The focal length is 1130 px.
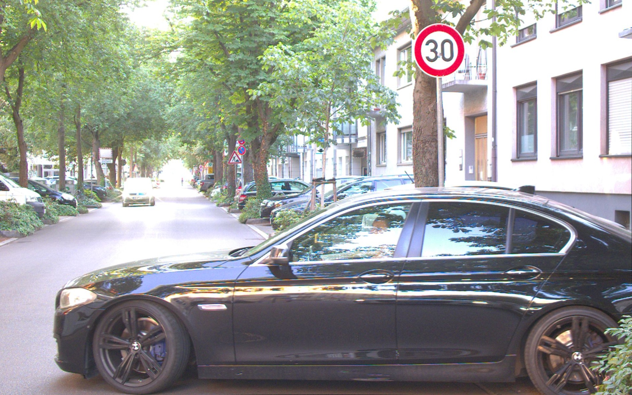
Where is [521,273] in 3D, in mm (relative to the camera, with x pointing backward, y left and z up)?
(-7457, -1373, -523)

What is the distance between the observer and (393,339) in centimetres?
755

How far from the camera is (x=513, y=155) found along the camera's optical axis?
101 ft

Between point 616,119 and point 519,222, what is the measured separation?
16.8m

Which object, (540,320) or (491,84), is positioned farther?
(491,84)

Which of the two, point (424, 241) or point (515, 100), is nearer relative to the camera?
point (424, 241)

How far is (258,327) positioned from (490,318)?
5.08ft

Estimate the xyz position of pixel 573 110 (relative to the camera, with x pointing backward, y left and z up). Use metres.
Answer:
(-26.76, -6.15, 1.96)

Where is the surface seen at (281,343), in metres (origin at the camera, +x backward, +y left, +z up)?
(-7.70, 0.22, -1.02)

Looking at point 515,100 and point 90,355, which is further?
point 515,100

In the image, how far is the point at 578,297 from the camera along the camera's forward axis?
24.2 ft

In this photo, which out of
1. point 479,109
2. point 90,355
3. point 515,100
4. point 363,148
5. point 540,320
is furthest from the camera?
point 363,148

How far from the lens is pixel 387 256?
7.92m

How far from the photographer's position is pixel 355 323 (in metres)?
7.45

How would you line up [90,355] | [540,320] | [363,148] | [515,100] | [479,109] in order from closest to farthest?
[540,320]
[90,355]
[515,100]
[479,109]
[363,148]

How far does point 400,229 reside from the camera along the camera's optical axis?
25.7ft

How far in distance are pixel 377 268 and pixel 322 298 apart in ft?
1.38

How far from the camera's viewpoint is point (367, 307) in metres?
7.40

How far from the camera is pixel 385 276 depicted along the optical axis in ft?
24.9

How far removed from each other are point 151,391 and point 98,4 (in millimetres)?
28013

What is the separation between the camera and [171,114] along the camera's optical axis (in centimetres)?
7824

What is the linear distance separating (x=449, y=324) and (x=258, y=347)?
1.32m

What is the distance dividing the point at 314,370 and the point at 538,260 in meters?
2.24
